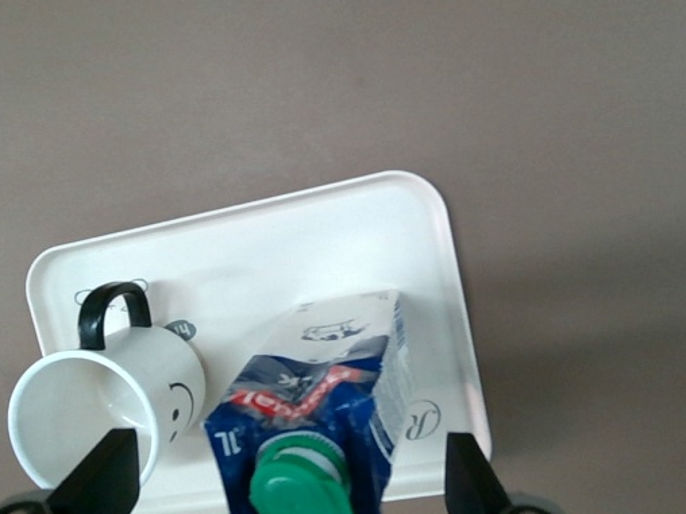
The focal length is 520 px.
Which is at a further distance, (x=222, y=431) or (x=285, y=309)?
(x=285, y=309)

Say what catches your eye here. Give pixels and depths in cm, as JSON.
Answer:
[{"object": "milk", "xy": [322, 448], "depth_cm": 16.7}]

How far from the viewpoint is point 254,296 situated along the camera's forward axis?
1.206 ft

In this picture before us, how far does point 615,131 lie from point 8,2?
428 millimetres

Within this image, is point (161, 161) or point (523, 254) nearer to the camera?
point (523, 254)

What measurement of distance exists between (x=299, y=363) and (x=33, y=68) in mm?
312

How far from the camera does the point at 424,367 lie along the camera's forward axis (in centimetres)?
35.6

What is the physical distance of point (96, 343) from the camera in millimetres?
306

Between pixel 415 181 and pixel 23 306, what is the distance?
1.022 ft

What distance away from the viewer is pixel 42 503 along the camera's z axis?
4.33 inches

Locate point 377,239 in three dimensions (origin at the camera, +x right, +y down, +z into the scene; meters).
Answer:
(0.023, -0.012, 0.349)

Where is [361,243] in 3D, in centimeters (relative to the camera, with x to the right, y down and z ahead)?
(1.2, -0.9, 35.1)

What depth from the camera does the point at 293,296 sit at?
1.192ft

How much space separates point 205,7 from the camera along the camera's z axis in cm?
35.1

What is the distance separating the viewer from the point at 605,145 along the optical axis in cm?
33.0

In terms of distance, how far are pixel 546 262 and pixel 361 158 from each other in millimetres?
139

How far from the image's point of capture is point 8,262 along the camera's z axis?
15.47 inches

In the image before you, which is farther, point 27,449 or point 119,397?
point 119,397
